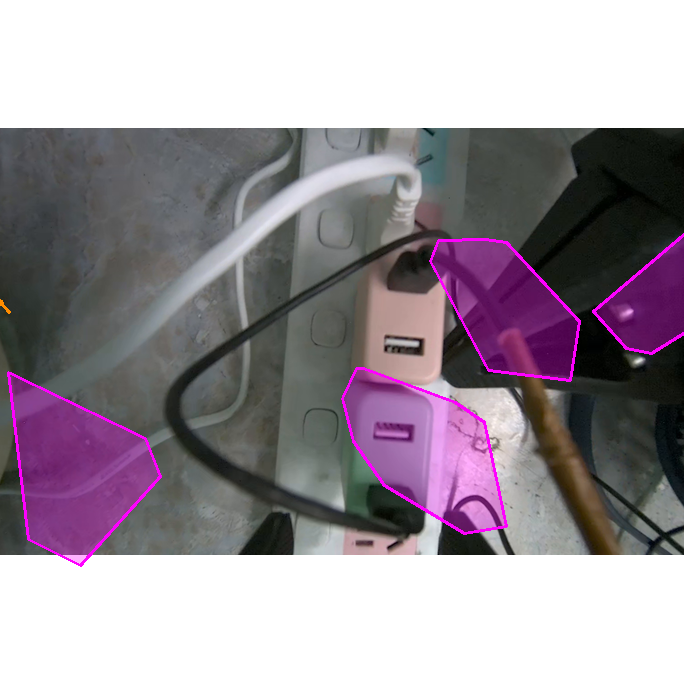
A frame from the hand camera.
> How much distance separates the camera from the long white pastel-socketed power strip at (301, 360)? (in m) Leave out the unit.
0.135
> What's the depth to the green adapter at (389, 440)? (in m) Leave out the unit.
0.092
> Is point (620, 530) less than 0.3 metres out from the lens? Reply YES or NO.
YES
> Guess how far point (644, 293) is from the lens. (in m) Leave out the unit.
0.074
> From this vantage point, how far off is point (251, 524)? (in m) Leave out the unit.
0.160
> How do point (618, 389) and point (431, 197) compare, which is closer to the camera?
point (618, 389)
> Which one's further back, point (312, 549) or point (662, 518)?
point (662, 518)
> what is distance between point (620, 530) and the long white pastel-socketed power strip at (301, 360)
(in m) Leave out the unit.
0.213
